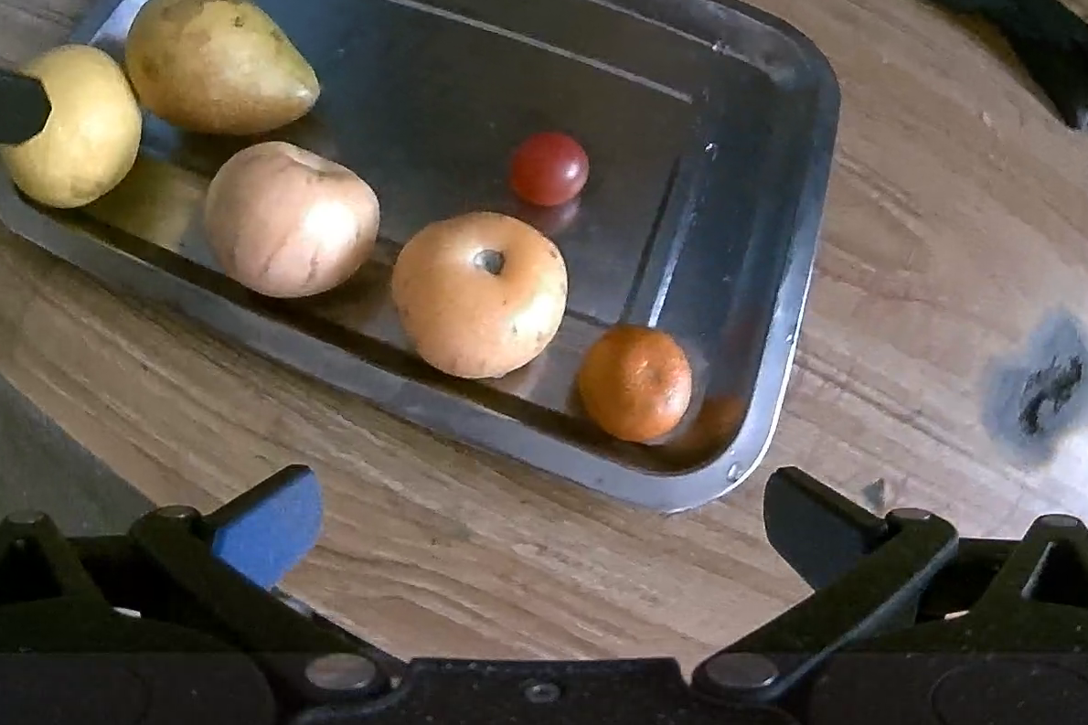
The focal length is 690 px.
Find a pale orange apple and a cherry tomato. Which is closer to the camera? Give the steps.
Pale orange apple: pixel (481, 293), depth ≈ 17.9 cm
Cherry tomato: pixel (548, 167), depth ≈ 21.8 cm
Comparison: 17.9 < 21.8
Closer: pale orange apple
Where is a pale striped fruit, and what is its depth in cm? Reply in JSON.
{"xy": [288, 220], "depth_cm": 17.5}
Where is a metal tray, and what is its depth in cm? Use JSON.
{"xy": [801, 190], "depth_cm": 23.1}
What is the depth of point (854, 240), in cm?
24.1
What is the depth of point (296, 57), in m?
0.21
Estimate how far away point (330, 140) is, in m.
0.23
